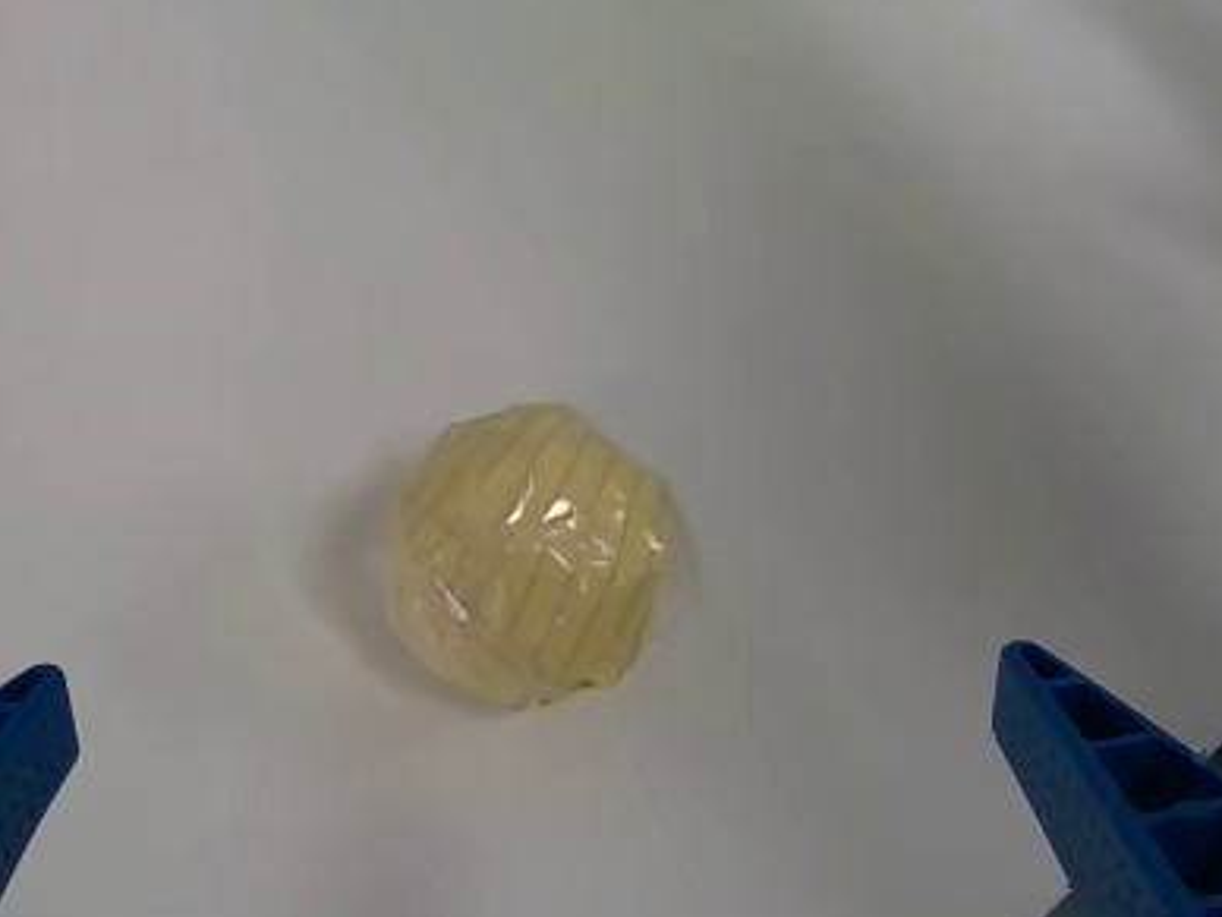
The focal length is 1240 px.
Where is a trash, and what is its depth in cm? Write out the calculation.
Location: (540, 556)
Edge pixels: (434, 678), (613, 446)
Apparent span = √((613 − 434)² + (678 − 446)²) = 293 px
True span ≈ 6.6 cm
Depth = focal length × true span / apparent span = 1240 × 6.6 / 293 = 27.9 cm
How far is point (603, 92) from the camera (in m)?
0.44
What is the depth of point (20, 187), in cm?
34.0
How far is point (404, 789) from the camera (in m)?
0.28
